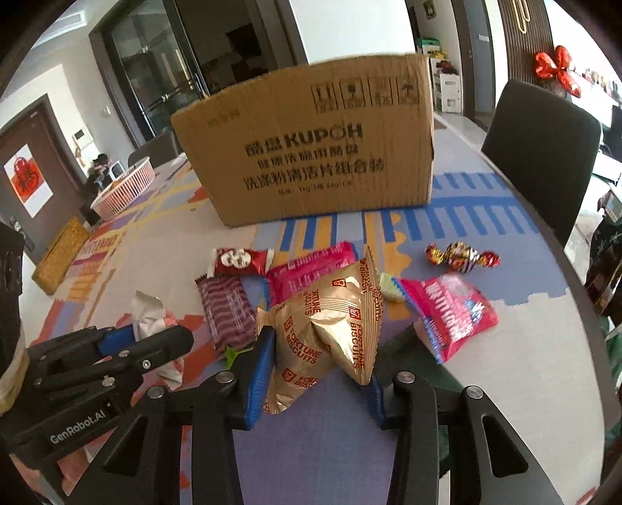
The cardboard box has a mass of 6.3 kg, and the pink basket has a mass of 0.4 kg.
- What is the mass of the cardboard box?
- The cardboard box has a mass of 6.3 kg.
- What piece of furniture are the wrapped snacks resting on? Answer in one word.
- Table
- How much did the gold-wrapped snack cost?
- Can't tell from the photo
- What's the depth to pixel column 476, row 353? (Unit: millimetres)
- Depth: 125 mm.
- Camera distance of pixel column 518, row 234? (Unit: millimetres)
- It's roughly 171 mm from the lens.
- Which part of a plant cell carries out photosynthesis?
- The chloroplast
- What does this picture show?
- Black gripper jaws reach toward a gold-wrapped snack on a colourful table, with other wrapped sweets and a large cardboard box behind it.
- Looking at this photo, what's the depth of the pink packet seen at column 311, row 268? (Unit: millimetres)
- Its depth is about 185 mm.
